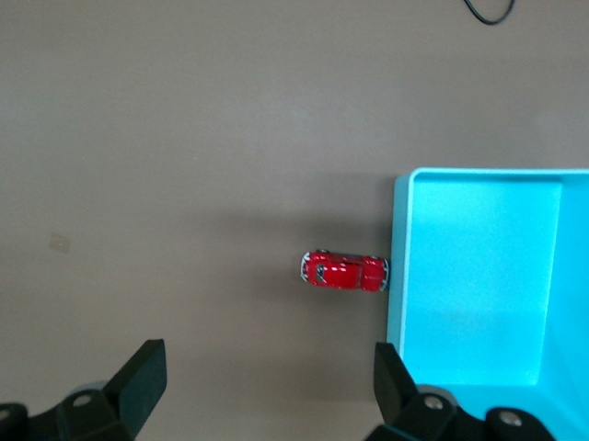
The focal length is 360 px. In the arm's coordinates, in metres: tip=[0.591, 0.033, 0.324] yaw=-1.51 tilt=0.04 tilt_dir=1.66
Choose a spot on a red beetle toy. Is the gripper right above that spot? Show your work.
Red beetle toy: pixel (324, 268)
Going straight down, the gripper lands at: (295, 237)
Gap right in the image ≈ 0.038 m
Gap up in the image ≈ -0.034 m
Image right, in the arm's axes = (cos(yaw), sin(yaw)) = (cos(-1.51), sin(-1.51)) = (0.061, -0.998)
Image up, in the arm's axes = (-sin(yaw), cos(yaw)) = (0.998, 0.061)
Move = gap right · image right + gap up · image up = 0.038 · (0.061, -0.998) + (-0.034) · (0.998, 0.061) = (-0.032, -0.040) m
Target = tip + move = (0.591, 0.033) + (-0.032, -0.040) = (0.559, -0.007) m
Distance to move = √((-0.032)² + (-0.040)²) = 0.051 m
Lined up (within 0.02 m)? 0.051 ≥ 0.02, so no
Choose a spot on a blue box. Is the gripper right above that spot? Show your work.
Blue box: pixel (490, 300)
Going straight down, the gripper lands at: (295, 237)
Gap right in the image ≈ 0.270 m
Gap up in the image ≈ -0.091 m
Image right, in the arm's axes = (cos(yaw), sin(yaw)) = (cos(-1.51), sin(-1.51)) = (0.061, -0.998)
Image up, in the arm's axes = (-sin(yaw), cos(yaw)) = (0.998, 0.061)
Move = gap right · image right + gap up · image up = 0.270 · (0.061, -0.998) + (-0.091) · (0.998, 0.061) = (-0.074, -0.275) m
Target = tip + move = (0.591, 0.033) + (-0.074, -0.275) = (0.517, -0.242) m
Distance to move = √((-0.074)² + (-0.275)²) = 0.285 m
Lined up (within 0.02 m)? 0.285 ≥ 0.02, so no
